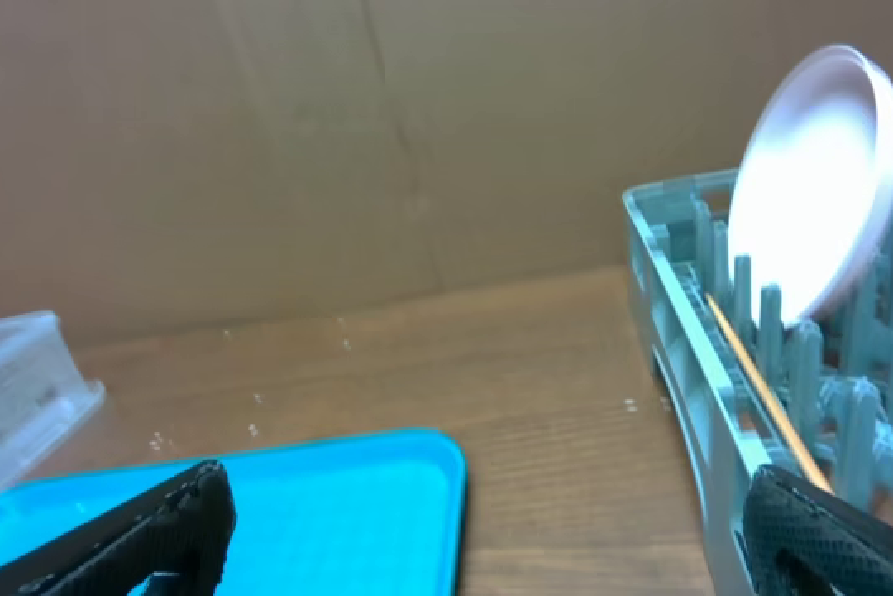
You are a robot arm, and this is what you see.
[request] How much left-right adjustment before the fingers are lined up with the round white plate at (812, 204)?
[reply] right by 22.3 centimetres
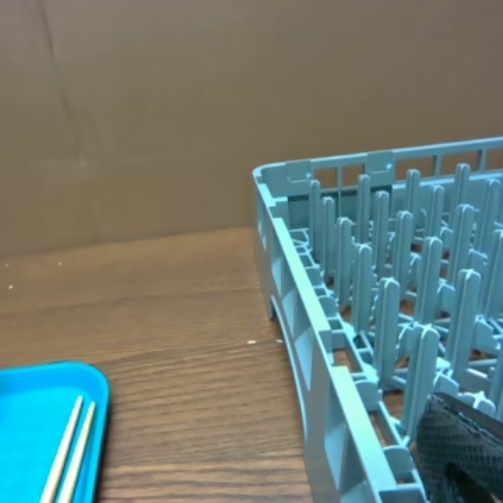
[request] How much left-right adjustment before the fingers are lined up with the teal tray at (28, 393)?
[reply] left by 14.5 centimetres
